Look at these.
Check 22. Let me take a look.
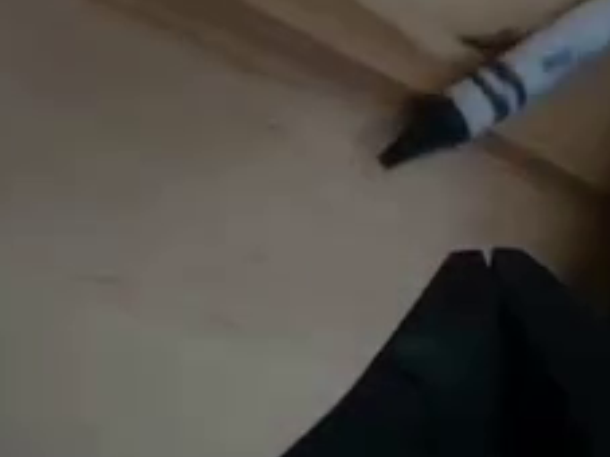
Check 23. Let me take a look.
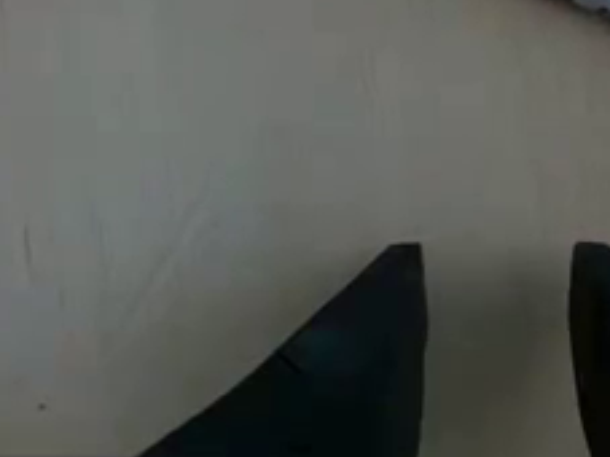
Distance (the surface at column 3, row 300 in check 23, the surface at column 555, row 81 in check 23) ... 2.8in
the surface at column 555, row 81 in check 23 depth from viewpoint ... 4.3in
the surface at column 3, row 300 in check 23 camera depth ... 4.1in
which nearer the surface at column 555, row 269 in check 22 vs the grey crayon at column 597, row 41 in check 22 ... The grey crayon at column 597, row 41 in check 22
